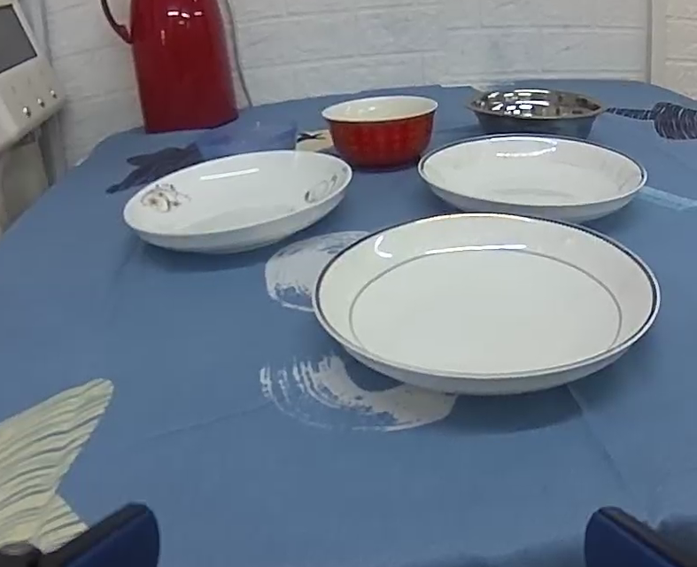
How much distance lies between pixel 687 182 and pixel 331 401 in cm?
41.1

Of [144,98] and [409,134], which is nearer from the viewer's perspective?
[409,134]

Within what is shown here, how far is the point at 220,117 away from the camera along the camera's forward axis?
2.939 ft

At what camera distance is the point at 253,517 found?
0.244m

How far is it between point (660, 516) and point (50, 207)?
0.641 meters

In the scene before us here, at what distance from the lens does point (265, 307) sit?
395mm

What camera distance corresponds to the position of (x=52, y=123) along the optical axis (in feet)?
3.163

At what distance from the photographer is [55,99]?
0.884 meters

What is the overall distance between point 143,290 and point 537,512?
30.5 cm

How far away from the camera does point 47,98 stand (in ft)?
2.818

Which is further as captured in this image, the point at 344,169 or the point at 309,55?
the point at 309,55

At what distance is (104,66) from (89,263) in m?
0.580

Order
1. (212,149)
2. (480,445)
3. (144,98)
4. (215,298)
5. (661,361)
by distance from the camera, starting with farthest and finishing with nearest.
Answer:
(144,98) > (212,149) > (215,298) > (661,361) > (480,445)

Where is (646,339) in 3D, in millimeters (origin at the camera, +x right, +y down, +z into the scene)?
(157, 27, 323)

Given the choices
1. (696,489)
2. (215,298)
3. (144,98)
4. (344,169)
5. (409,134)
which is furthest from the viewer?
(144,98)

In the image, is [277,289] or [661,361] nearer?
[661,361]

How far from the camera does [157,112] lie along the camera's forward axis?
2.870 ft

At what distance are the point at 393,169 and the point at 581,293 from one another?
29.6 centimetres

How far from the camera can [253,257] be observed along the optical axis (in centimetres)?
46.5

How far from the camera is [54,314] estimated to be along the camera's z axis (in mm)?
422

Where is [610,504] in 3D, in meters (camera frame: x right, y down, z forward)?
(0.100, 0.083, 0.227)

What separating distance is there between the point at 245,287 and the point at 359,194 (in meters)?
0.170

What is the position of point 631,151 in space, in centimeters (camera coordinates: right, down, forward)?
(28.5, -14.0, 62.2)
